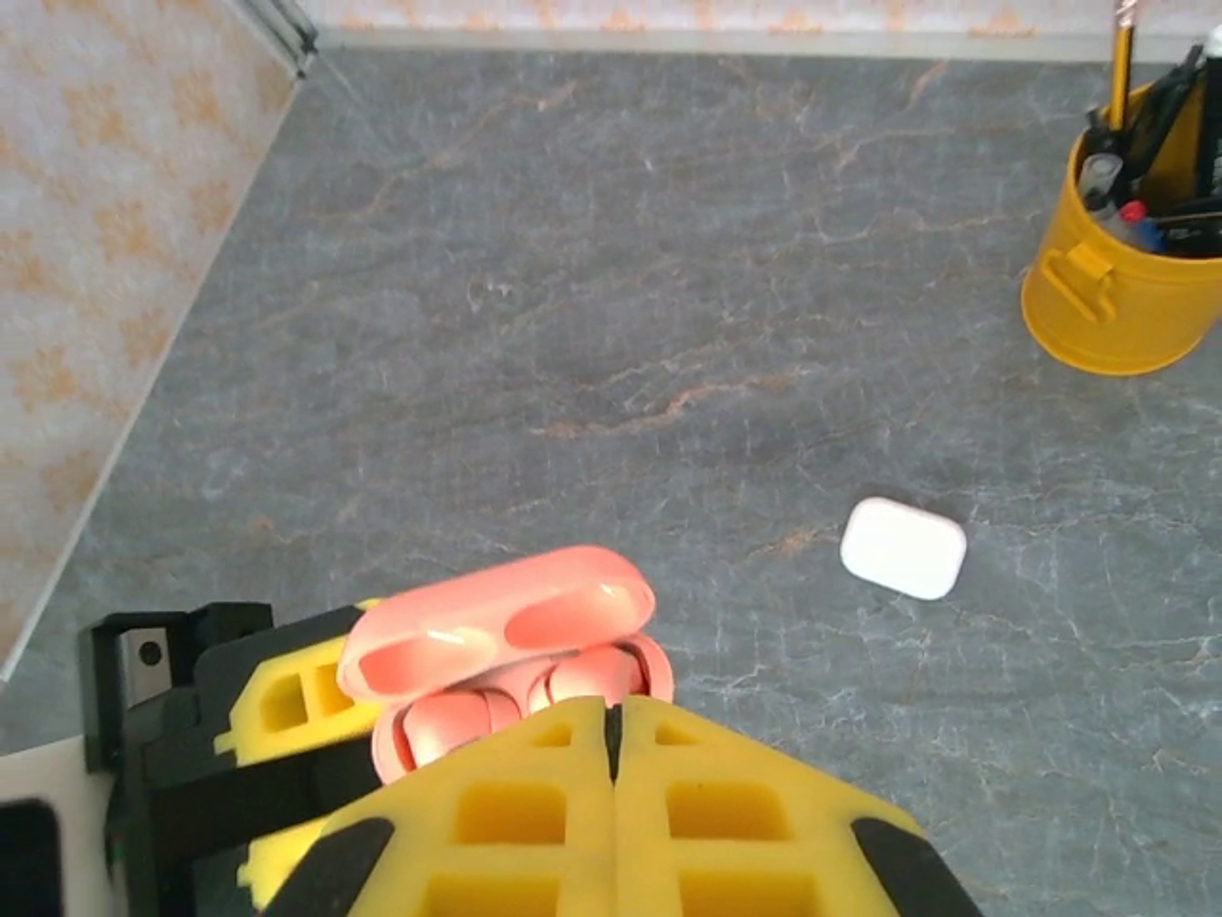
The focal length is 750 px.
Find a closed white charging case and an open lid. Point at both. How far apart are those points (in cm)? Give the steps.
Closed white charging case: at (904, 547), depth ≈ 38.6 cm
Open lid: at (501, 621), depth ≈ 14.1 cm
Gap across the image ≈ 17.1 cm
Depth gap = 38.6 − 14.1 = 24.5 cm
Distance = √(gap across the image² + depth gap²) = √(17.1² + 24.5²) = 29.9 cm
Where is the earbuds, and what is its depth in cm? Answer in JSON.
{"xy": [592, 675], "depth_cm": 14.8}
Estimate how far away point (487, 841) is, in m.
0.072
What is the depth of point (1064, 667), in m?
0.365
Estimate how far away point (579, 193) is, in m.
0.551
